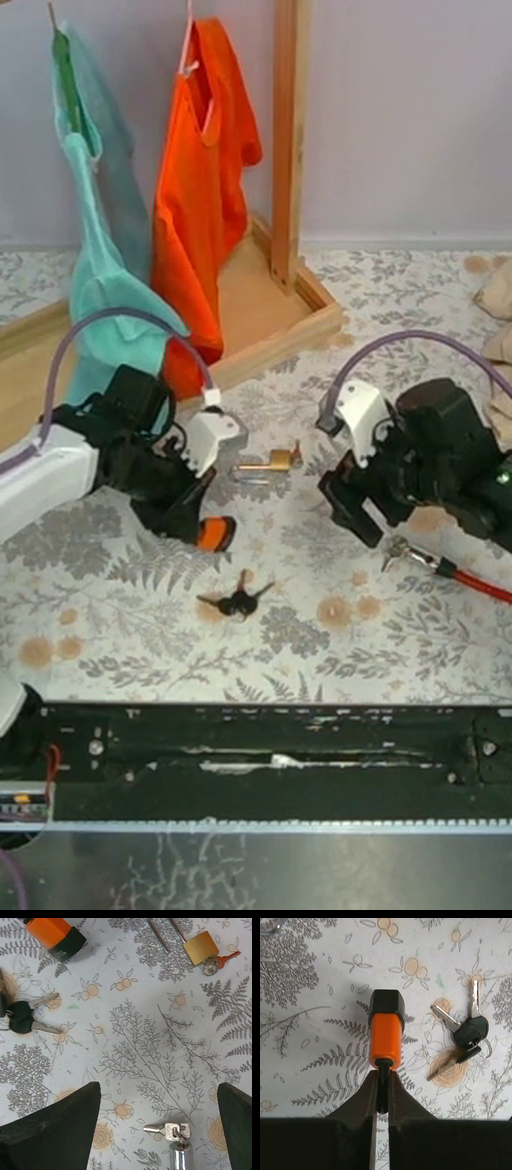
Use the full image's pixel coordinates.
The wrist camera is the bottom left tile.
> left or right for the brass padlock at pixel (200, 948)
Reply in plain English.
Compared with the jaws, the brass padlock at pixel (200, 948) is off to the right.
